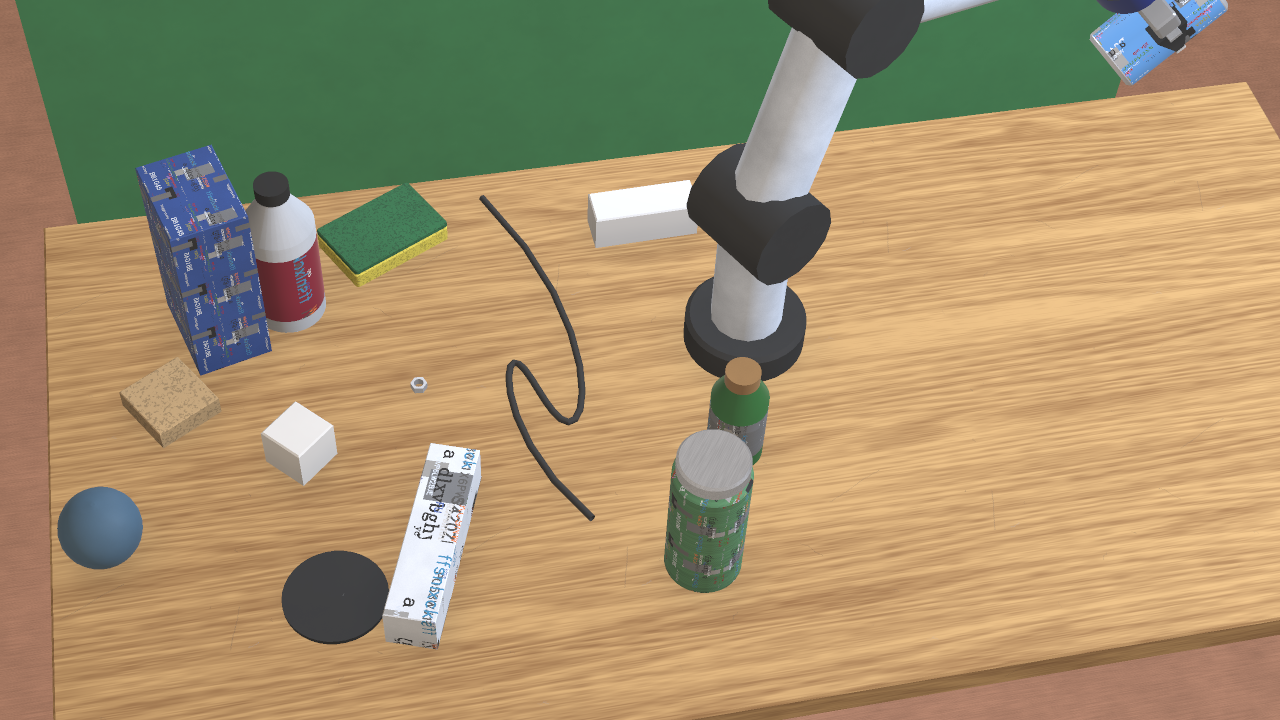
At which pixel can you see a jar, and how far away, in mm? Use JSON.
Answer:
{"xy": [708, 510], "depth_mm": 1473}

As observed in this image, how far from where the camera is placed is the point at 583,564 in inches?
62.39

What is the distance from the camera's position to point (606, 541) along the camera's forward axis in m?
1.600

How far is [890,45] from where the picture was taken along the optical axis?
1487mm

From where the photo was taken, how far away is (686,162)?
1882 mm

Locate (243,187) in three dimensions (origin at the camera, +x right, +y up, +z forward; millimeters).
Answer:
(-445, 194, 2153)

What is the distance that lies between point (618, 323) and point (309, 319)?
0.279m

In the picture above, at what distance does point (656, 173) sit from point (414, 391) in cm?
35.1

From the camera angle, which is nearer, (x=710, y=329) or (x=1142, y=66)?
(x=710, y=329)

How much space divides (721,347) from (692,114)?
1.922 feet

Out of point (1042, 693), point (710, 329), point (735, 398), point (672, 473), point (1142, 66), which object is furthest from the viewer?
point (1042, 693)

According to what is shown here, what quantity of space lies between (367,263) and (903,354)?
495 millimetres

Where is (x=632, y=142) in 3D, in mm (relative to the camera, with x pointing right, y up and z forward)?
(-9, 252, 2225)

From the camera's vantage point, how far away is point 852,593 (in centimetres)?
157.7

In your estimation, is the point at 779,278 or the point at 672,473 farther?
the point at 779,278

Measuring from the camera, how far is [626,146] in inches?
87.71

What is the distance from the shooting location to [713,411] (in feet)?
5.276

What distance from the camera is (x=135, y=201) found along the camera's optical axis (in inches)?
84.07
